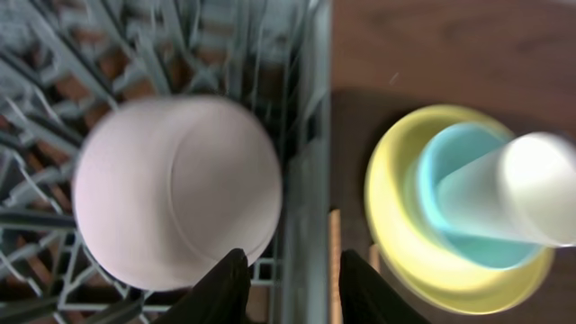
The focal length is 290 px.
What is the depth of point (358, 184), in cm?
27.1
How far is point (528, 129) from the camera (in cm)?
32.9
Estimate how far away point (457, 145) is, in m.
0.256
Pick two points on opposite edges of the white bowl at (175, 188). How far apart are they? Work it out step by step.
True size ~ 10.7 cm
Edges: (74, 209), (280, 172)
Size in the image = sqrt((280 - 74)**2 + (209 - 172)**2) = 209 px
